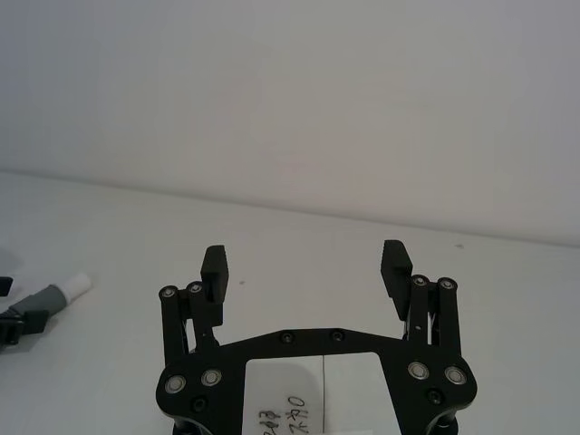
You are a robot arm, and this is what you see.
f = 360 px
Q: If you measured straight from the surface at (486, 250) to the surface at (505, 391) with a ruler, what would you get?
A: Just about 0.169 m.
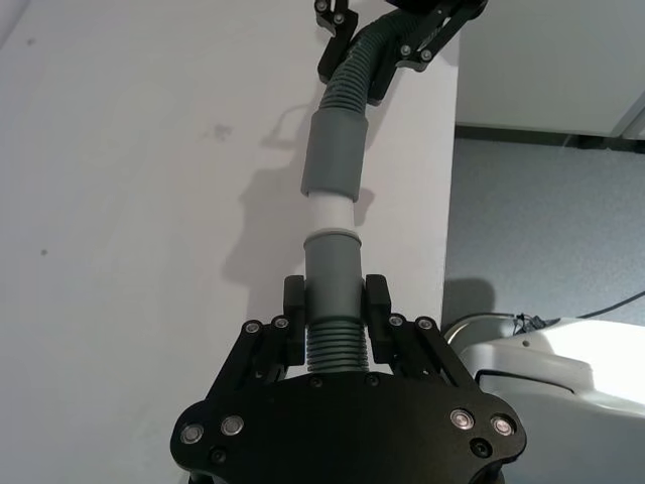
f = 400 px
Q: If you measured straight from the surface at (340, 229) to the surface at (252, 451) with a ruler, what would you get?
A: Just about 0.097 m.
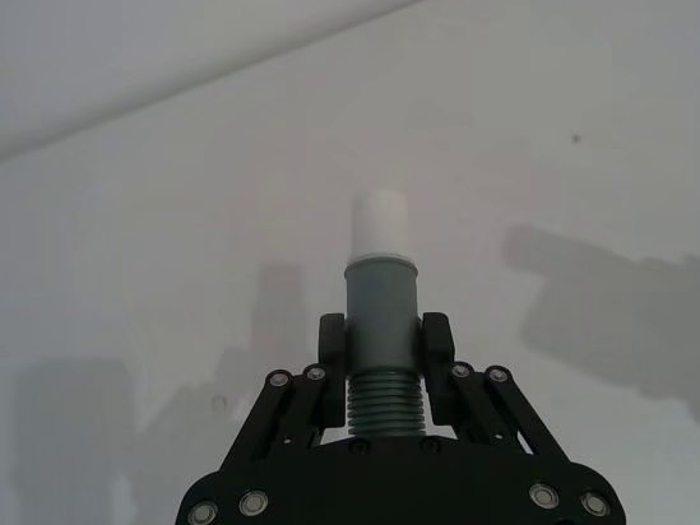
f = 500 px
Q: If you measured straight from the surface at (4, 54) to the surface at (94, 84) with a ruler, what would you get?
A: Just about 0.044 m.
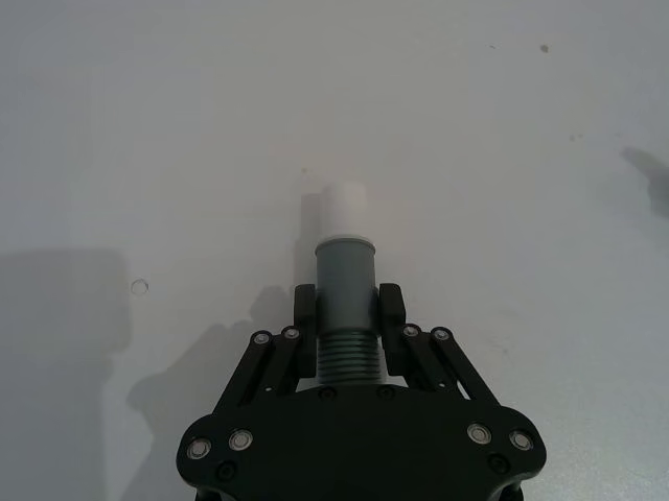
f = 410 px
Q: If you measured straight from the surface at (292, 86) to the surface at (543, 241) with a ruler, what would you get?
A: Just about 0.144 m.
